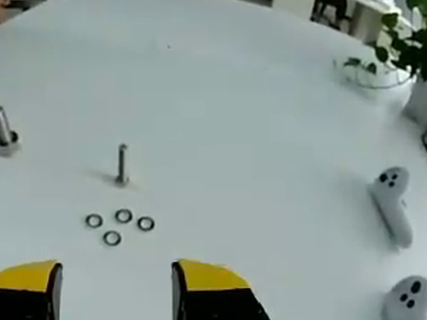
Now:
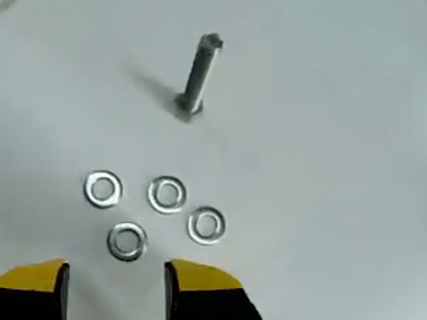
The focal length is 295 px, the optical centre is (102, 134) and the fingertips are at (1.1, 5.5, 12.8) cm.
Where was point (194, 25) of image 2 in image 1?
[113, 132]
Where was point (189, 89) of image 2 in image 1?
[121, 173]
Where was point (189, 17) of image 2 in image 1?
[109, 128]
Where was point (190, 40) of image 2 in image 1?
[115, 151]
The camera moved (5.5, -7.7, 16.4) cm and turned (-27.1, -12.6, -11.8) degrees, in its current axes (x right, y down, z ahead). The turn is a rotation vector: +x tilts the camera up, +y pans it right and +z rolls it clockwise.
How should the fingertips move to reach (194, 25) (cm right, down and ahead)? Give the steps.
In image 1: (113, 132)
Lens distortion: too large to triangulate
Depth ≈ 17.7 cm
Right of the camera ≈ 6.1 cm
Down from the camera ≈ -7.1 cm
From the fingertips = (right, down, depth) - fingertips = (6.1, -7.1, 17.7) - (1.1, 5.5, 12.8) = (5.0, -12.6, 4.9) cm
Is that point where the fingertips would close? no
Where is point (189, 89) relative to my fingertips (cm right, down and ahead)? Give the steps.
In image 1: (121, 173)
Lens distortion: small
With the camera's turn undone = (121, 173) rotated by (27.1, 12.6, 11.8) degrees = (198, 39)
Disparity in y = 39 - 89 = -50 px
Pixels from centre = 39 - 134 = -95 px
Depth = (focal length × move down - pixels from centre × move ahead) / disparity = (295 × (-7.7) - (-95) × 16.4) / (-50) = (-2271.5 - (-1558)) / (-50) = -713.5 / (-50) = 14.3 cm
Right of the camera ≈ 4.4 cm
Down from the camera ≈ -2.3 cm
From the fingertips = (right, down, depth) - fingertips = (4.4, -2.3, 14.3) - (1.1, 5.5, 12.8) = (3.3, -7.8, 1.5) cm
Is that point where the fingertips would close? no
